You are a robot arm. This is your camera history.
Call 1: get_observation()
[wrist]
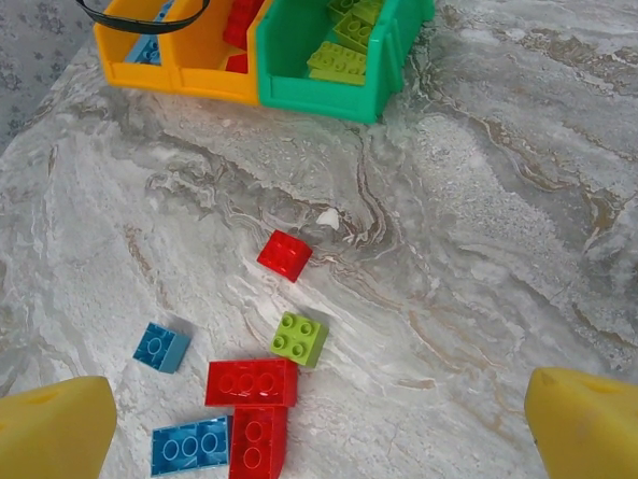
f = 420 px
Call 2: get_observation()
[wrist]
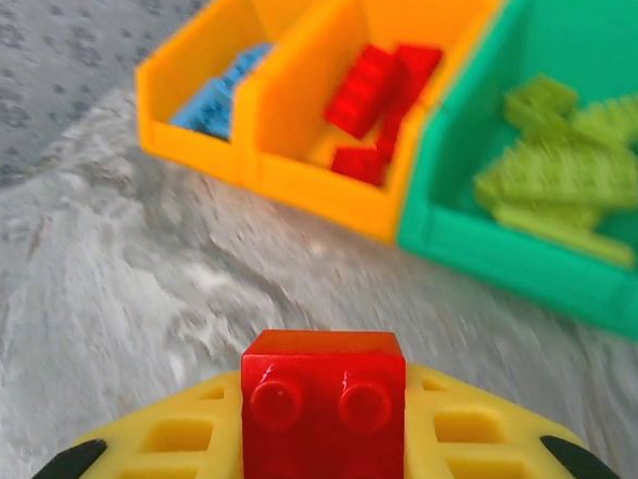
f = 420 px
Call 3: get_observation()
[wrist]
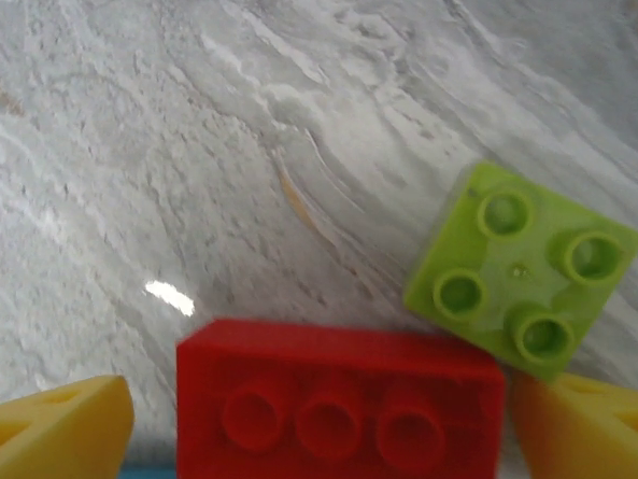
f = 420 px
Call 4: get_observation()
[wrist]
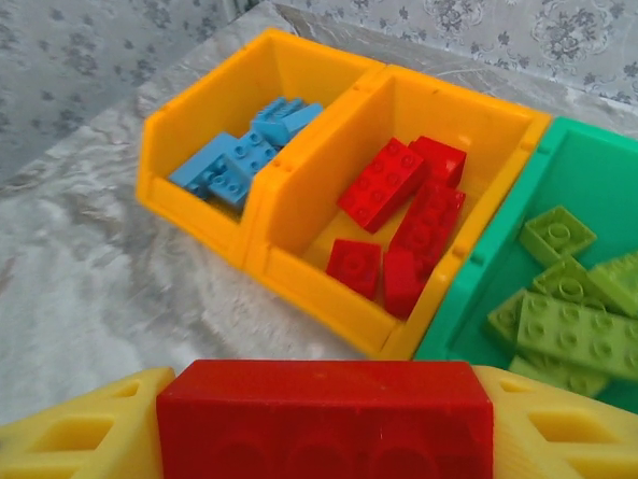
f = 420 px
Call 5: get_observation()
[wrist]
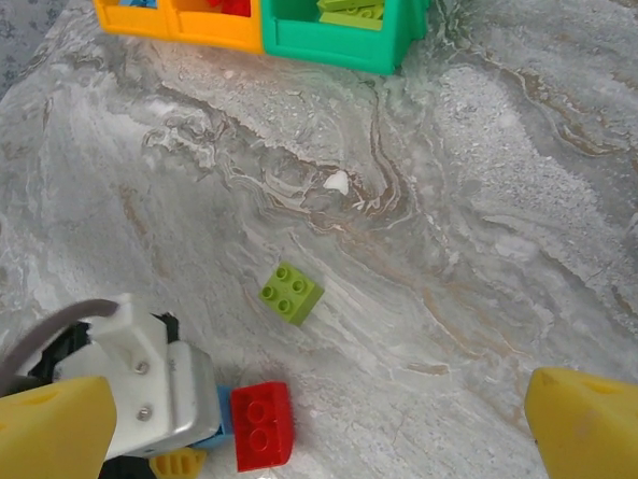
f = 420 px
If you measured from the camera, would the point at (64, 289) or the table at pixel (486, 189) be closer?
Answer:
the table at pixel (486, 189)
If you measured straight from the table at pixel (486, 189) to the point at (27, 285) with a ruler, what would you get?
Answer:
433 mm
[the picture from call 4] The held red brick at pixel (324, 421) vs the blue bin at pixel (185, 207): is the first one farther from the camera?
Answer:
no
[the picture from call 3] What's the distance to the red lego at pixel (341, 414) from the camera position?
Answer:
86 mm
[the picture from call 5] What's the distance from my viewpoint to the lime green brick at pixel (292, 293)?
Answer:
285 mm
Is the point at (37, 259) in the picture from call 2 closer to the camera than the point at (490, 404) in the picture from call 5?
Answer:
no
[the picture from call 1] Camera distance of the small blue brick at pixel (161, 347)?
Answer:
338 mm
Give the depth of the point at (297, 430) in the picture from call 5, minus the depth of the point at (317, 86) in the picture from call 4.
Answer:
-86 mm
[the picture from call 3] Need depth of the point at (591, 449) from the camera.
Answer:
69 mm
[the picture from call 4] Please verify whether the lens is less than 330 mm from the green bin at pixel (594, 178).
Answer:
yes
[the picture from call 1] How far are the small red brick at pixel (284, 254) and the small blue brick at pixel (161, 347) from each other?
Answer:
124 mm
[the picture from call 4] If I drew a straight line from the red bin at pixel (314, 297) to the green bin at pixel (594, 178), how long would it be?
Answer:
187 mm
